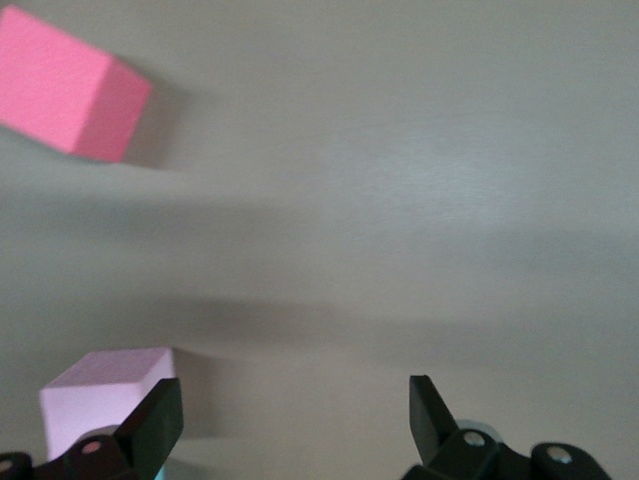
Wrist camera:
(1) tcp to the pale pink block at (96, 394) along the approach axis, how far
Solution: 6.4 centimeters
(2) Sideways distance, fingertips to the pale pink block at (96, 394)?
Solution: left 12.5 centimeters
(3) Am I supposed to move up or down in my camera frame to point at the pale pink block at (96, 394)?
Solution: down
